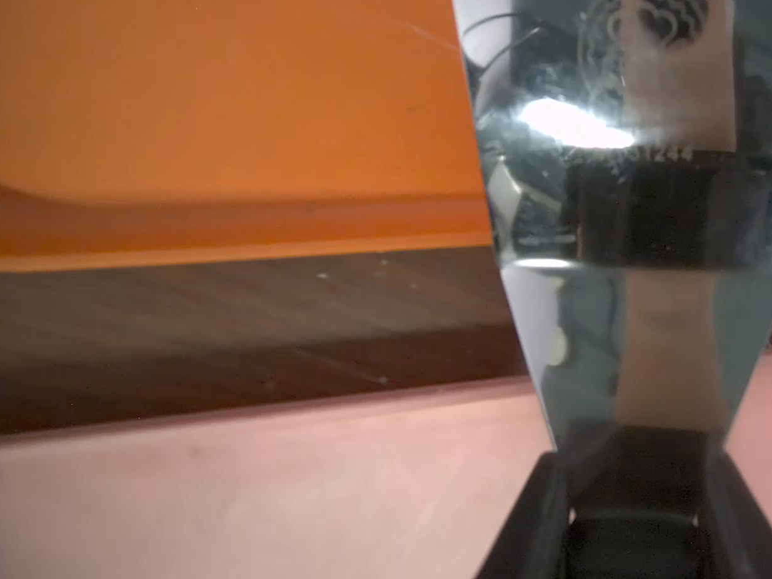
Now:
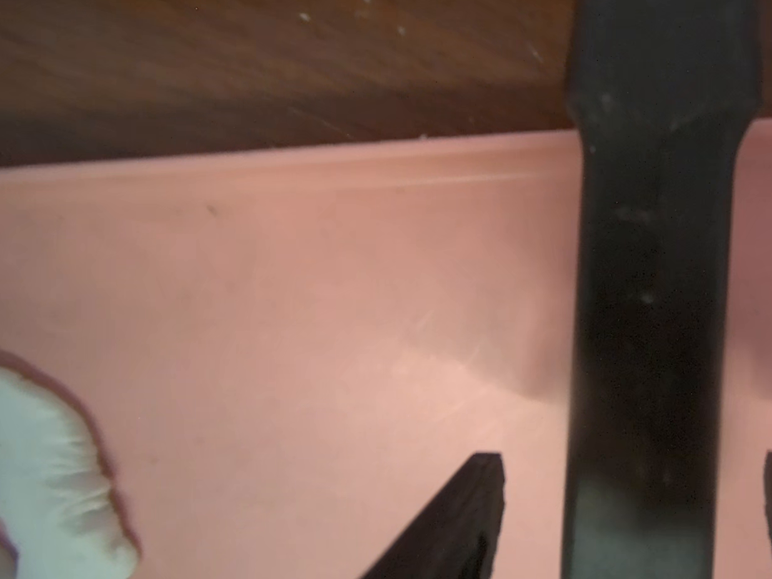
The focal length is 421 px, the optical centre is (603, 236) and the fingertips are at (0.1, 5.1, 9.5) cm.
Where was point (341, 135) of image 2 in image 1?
[346, 372]
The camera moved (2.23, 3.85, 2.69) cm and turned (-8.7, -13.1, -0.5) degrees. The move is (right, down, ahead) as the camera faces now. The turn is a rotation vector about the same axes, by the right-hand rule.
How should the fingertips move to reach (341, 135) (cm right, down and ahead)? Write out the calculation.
In image 1: (346, 372)
Lens distortion: small, but non-square pixels can throw off triangulation
Estimated depth: about 10.3 cm
Right of the camera: about -6.5 cm
Down from the camera: about -2.3 cm
From the fingertips = (right, down, depth) - fingertips = (-6.5, -2.3, 10.3) - (0.1, 5.1, 9.5) = (-6.6, -7.4, 0.8) cm
Between the fingers? no
